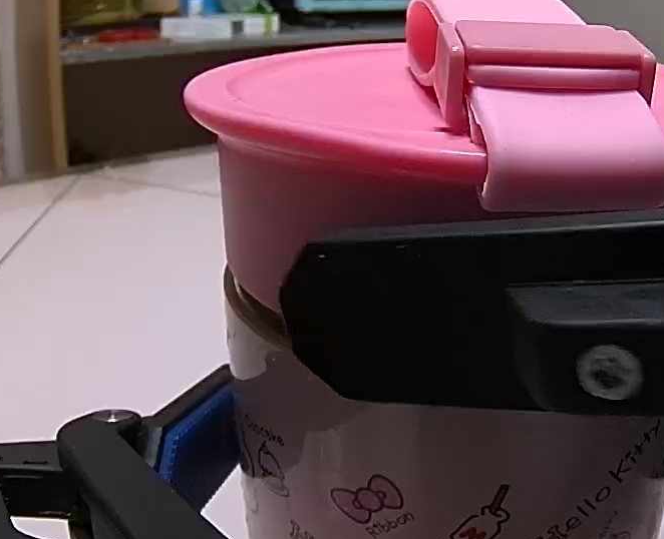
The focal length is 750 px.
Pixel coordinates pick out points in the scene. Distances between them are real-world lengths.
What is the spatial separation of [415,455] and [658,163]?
46mm

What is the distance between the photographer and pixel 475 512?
0.094m

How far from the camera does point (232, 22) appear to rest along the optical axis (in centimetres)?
106.0

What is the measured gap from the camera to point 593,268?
0.237 ft

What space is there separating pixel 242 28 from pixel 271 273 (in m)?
1.041

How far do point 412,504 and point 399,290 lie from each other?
3.2 cm

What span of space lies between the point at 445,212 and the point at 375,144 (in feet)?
0.038

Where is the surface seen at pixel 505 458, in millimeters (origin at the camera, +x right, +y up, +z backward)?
(21, -24, -90)

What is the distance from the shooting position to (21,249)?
1.424 feet

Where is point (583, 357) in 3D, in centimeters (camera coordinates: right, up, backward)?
(2.3, -0.8, -6.7)

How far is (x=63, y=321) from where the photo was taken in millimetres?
351

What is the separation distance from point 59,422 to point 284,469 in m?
0.193

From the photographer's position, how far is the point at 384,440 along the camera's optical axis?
0.094 meters

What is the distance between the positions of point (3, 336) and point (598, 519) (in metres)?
0.307

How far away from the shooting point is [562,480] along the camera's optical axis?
92 millimetres

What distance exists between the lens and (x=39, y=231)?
1.527 ft

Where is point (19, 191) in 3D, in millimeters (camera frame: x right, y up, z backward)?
(-244, 54, -547)

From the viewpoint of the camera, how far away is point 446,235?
0.079 meters
